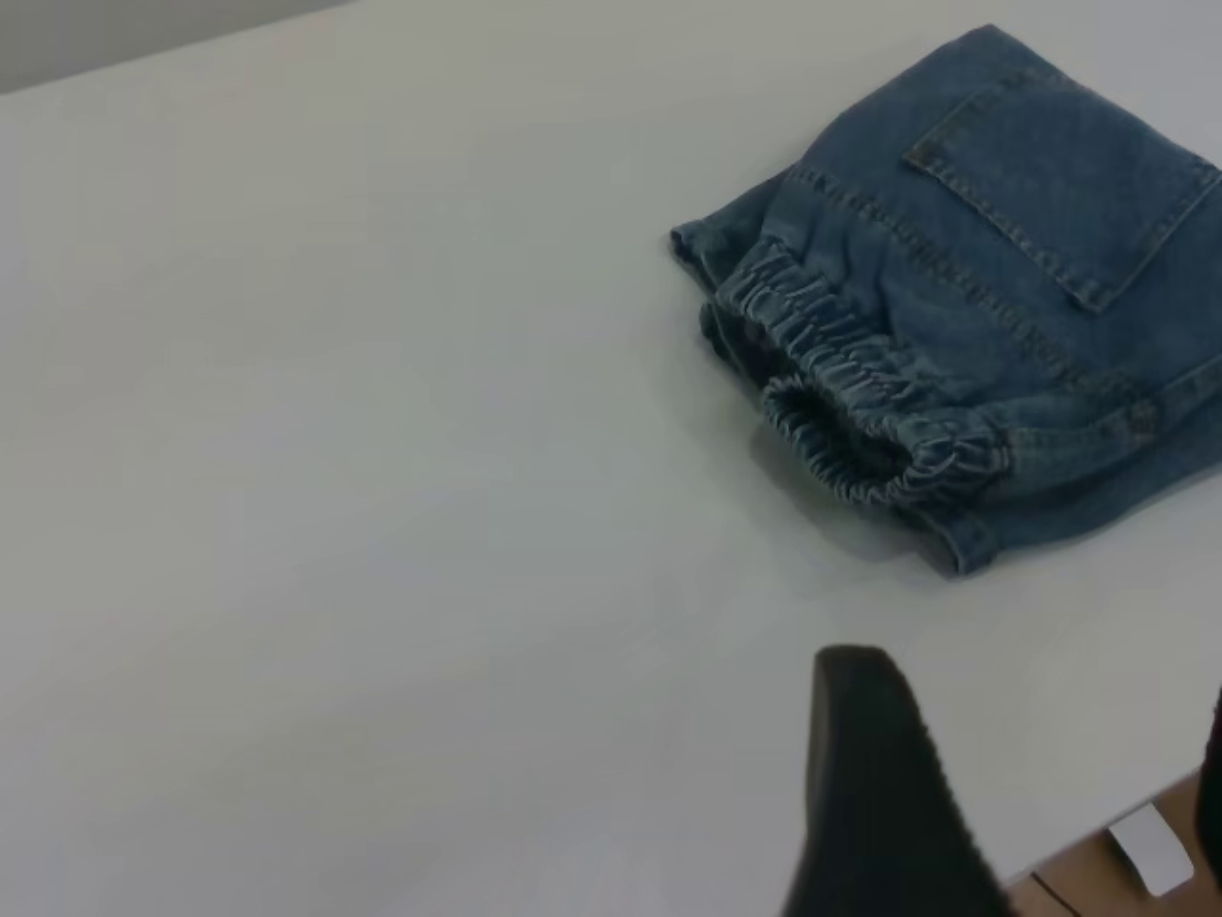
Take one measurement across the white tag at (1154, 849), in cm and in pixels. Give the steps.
Actual size ≈ 5.0 cm
Endpoints: (1132, 864), (1177, 834)
Size in the image = sqrt((1177 - 1132)^2 + (864 - 834)^2) = 54 px
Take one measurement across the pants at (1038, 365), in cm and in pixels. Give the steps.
Actual size ≈ 24.2 cm
Endpoints: (859, 103), (1135, 507)
Size in the image = sqrt((1135 - 859)^2 + (507 - 103)^2) = 489 px
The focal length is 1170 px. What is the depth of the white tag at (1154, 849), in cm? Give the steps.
Depth = focal length * actual size / size in the image = 1170 * 5.0 / 54 = 108.3 cm
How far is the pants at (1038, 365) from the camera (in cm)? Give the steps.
Depth = focal length * actual size / size in the image = 1170 * 24.2 / 489 = 57.9 cm
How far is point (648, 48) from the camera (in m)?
0.68
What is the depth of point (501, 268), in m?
0.59
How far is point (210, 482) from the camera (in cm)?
52.2
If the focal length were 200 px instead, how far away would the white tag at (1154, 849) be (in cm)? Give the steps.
Depth = focal length * actual size / size in the image = 200 * 5.0 / 54 = 18.5 cm
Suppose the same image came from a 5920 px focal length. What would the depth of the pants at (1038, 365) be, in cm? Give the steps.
Depth = focal length * actual size / size in the image = 5920 * 24.2 / 489 = 293.0 cm
